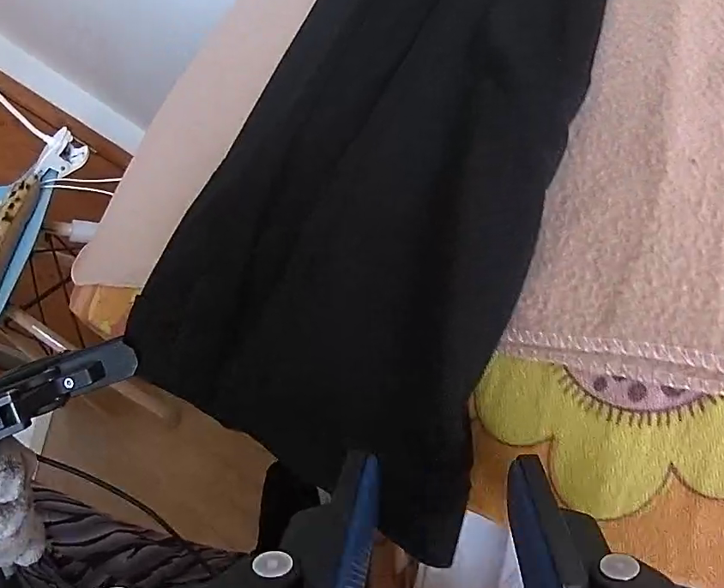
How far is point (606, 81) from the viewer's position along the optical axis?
164 millimetres

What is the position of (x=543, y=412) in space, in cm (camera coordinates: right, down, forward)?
(4.8, 3.1, 13.0)

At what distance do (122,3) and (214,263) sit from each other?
4.030 ft

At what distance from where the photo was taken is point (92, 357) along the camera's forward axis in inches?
10.36

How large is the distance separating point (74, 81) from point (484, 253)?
6.509 ft

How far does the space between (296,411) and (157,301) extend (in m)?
0.12

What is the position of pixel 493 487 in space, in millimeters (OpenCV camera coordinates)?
(35, 53, 132)

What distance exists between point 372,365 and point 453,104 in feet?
0.37

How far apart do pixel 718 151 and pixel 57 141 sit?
3.221 ft

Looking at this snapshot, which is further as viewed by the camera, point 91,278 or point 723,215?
point 91,278

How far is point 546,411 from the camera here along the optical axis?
13.0cm

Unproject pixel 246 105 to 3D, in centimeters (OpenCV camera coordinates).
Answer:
(-9.3, -14.8, 38.8)

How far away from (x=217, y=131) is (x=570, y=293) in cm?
35.3

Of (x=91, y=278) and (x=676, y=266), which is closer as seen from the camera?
(x=676, y=266)

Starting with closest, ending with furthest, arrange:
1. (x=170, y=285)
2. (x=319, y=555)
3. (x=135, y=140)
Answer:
(x=319, y=555) < (x=170, y=285) < (x=135, y=140)

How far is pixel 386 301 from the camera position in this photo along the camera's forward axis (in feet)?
0.59

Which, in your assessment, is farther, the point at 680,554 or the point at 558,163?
the point at 558,163

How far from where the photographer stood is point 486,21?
217mm

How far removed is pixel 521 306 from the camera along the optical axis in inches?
5.83

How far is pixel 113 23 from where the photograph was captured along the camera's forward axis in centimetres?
118.8

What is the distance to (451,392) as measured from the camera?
14.4cm

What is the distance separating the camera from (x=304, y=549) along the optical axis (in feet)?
0.27

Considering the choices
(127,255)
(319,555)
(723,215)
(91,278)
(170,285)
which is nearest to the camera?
(319,555)
